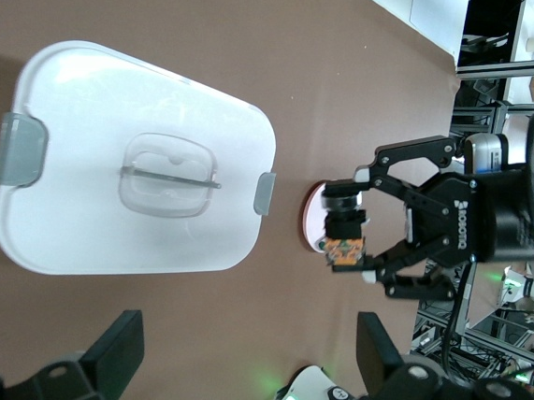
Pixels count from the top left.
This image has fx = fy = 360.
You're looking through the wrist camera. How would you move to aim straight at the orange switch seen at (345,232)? 77 mm to the right and 13 mm up.
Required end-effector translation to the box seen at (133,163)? That's 144 mm to the left, 76 mm up and 242 mm forward.
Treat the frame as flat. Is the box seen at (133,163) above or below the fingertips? In the frame, the box seen at (133,163) is above the fingertips.
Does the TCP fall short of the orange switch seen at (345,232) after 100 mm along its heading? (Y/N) Y
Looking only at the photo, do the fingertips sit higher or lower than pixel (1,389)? In the photo, the fingertips appear higher than pixel (1,389).
